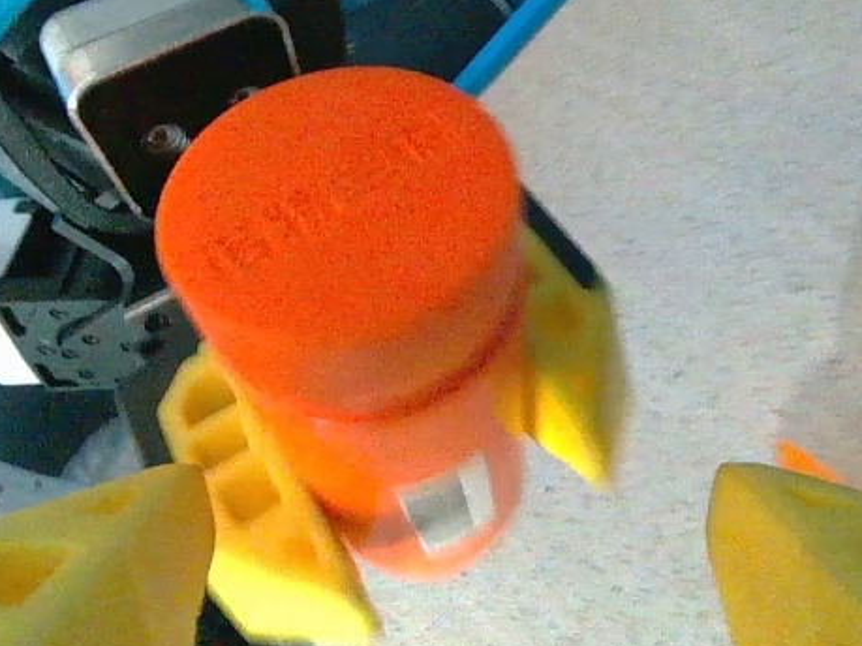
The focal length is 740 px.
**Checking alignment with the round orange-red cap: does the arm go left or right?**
Left.

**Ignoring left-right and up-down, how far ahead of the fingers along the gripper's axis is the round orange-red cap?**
Roughly 1.7 centimetres.

